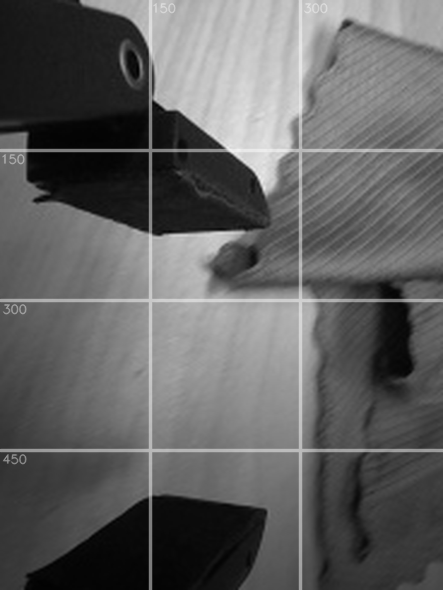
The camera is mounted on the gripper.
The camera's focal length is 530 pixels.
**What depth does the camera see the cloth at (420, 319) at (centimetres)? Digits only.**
14.1

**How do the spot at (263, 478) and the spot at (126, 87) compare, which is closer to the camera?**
spot at (126, 87)

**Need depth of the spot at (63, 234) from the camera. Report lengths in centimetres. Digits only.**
11.5

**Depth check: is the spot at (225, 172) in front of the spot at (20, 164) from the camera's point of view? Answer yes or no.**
Yes

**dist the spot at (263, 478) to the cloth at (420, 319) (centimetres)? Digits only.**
6.0

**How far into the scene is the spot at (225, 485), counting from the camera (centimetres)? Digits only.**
12.9

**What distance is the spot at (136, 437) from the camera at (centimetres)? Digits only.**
11.9

